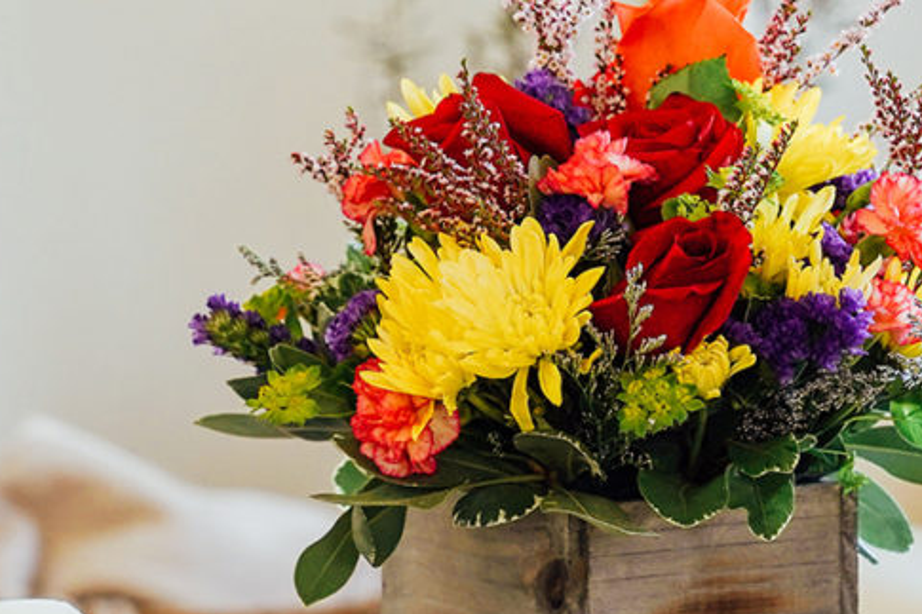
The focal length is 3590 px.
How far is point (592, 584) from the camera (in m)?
1.206
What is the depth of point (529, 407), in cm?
118.5
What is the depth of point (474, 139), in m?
1.187
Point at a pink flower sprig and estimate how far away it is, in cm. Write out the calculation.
Location: (903, 115)
Endpoints: (869, 50), (917, 173)
Apparent span = sqrt((917 - 869)^2 + (173 - 50)^2) = 132 px
Actual span: about 4.6 cm
Distance = focal length * actual span / apparent span = 3590 * 4.6 / 132 = 125.1 cm
